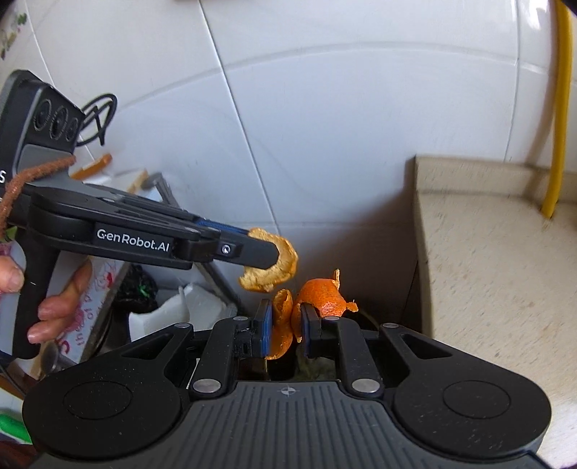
1. Am I right that the bin at pixel 173,310 is closer to the camera than the spot at 357,187, or not? Return a boolean.
False
2. Straight-line distance, the spot at 357,187 to the bin at pixel 173,310, in centimeters?
45.0
3. Check: the spot at 395,163 nearer than 40cm to camera? Return a boolean.
True
4. Checking: how far is the spot at 452,79 from my camera right now, in centimeters?
19.4
5. Check whether the distance from the camera to the spot at 92,142 exceeds 10cm. Return a boolean.
True
